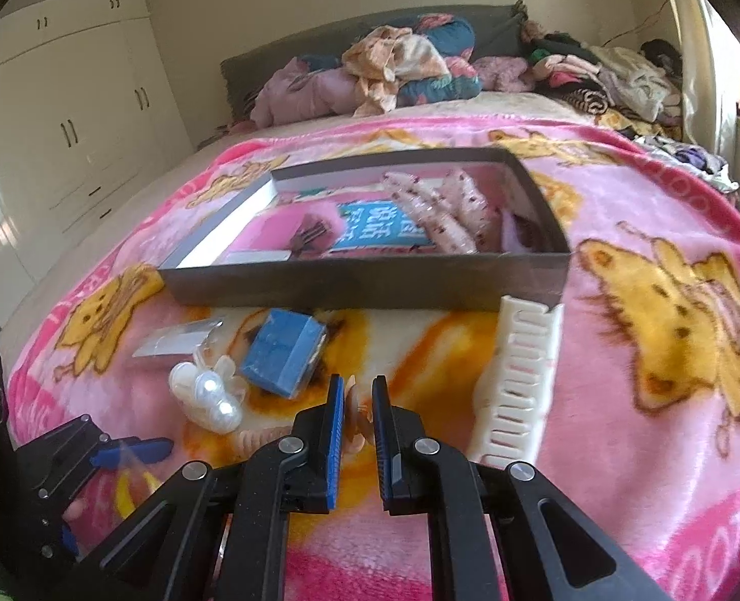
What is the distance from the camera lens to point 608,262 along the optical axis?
17.9cm

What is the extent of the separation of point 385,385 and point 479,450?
43 millimetres

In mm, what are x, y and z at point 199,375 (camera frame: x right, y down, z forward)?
(-84, 37, 134)

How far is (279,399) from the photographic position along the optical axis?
0.525 feet

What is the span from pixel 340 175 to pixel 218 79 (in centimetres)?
260.5

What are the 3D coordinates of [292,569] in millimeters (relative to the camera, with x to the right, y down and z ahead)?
(-32, 114, 92)

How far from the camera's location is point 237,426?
148mm

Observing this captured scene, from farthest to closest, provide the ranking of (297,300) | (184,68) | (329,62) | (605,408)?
(184,68)
(329,62)
(297,300)
(605,408)

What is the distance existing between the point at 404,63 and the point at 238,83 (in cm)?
156.7

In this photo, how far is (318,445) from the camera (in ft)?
0.261

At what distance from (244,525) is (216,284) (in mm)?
191

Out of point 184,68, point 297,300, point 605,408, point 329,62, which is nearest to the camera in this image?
point 605,408

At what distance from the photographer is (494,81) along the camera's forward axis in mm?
1169

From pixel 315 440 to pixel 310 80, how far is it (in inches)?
57.27

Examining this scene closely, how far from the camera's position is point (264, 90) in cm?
154.3

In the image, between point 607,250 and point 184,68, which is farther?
point 184,68

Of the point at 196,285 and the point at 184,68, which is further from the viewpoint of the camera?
the point at 184,68

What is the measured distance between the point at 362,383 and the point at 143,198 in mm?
1217

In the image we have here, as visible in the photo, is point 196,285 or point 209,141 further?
point 209,141

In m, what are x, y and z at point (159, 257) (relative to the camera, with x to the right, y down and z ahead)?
(-0.280, -0.059, 0.344)

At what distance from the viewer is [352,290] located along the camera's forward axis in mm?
184

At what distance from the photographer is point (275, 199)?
1.261 ft

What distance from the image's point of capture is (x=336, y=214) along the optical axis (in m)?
0.239
